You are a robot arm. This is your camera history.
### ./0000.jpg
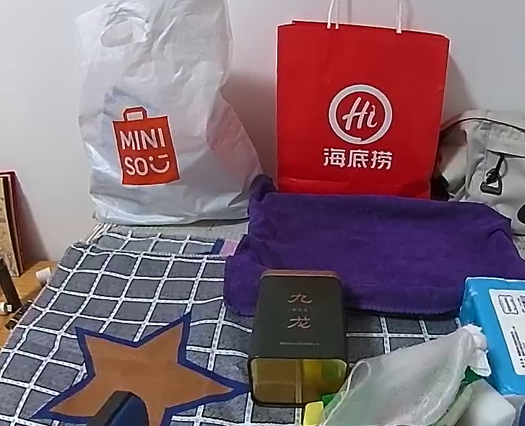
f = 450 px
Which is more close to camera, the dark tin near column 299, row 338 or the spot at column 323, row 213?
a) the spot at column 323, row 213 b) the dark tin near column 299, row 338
b
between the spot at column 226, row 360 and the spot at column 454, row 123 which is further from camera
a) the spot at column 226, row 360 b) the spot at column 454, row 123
b
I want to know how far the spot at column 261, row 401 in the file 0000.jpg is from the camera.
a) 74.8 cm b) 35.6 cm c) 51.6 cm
b
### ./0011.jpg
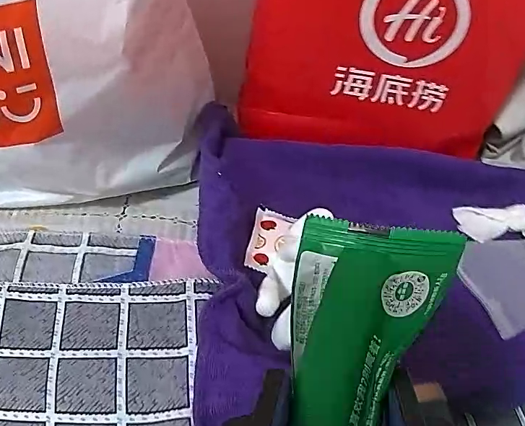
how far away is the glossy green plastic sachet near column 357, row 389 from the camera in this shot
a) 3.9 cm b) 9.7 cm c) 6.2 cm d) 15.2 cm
b
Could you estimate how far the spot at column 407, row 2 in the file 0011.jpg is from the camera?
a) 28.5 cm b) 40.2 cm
a
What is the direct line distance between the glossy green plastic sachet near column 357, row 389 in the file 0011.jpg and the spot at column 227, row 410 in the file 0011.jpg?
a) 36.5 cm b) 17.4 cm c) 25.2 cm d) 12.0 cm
d
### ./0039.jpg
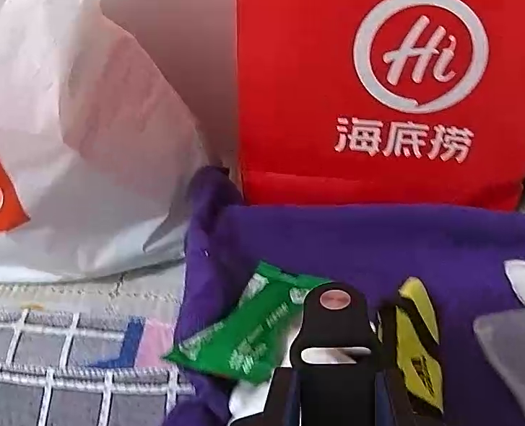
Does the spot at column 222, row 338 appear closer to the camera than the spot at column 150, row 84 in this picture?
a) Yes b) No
a
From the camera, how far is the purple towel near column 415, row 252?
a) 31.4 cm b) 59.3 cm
a
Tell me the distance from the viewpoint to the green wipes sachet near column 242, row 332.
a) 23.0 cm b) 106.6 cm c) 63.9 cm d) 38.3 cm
a
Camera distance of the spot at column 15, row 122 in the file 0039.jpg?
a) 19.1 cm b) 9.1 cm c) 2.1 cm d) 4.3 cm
a
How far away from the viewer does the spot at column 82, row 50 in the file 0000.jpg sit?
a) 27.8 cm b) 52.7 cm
b
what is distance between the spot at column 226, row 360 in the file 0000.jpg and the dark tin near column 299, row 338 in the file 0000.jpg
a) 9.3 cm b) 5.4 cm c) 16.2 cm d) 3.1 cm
a
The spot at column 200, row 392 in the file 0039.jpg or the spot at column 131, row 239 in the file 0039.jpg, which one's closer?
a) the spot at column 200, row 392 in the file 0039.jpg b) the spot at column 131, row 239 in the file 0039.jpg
a
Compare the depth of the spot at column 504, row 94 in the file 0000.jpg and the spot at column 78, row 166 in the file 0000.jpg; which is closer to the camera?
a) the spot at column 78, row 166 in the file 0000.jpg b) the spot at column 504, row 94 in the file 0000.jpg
b
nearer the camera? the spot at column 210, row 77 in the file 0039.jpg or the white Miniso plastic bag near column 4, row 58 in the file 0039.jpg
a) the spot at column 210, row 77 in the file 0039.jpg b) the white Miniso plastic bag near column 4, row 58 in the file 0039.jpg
b
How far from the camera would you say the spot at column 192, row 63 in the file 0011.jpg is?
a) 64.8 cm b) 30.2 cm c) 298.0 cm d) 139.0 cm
b
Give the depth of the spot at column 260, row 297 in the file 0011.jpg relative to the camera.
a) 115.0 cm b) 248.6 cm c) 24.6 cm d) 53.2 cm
c
